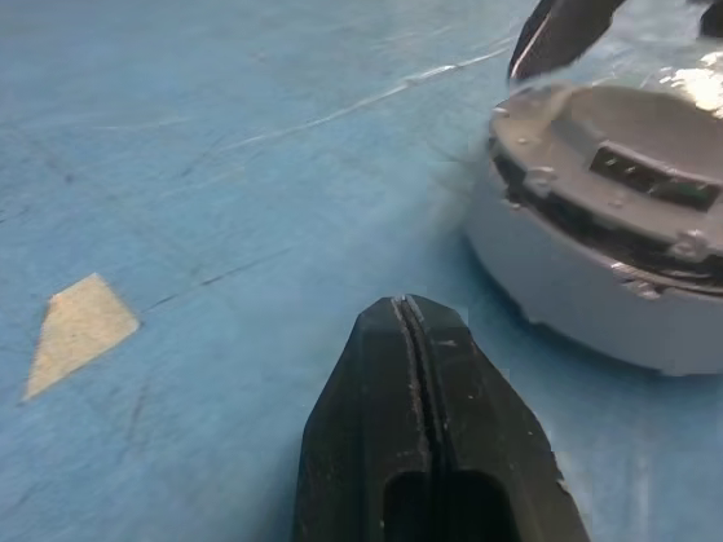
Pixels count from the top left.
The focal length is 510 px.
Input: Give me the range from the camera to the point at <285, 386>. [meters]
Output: 0.12m.
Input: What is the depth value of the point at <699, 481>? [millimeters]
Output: I'd say 118mm.
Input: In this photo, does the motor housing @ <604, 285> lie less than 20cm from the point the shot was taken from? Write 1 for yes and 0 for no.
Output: 1
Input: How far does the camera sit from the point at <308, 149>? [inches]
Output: 8in, roughly.
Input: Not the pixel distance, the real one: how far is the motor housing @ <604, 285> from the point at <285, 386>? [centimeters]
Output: Straight line: 8cm.
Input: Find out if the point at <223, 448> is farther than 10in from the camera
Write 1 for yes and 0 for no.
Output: 0
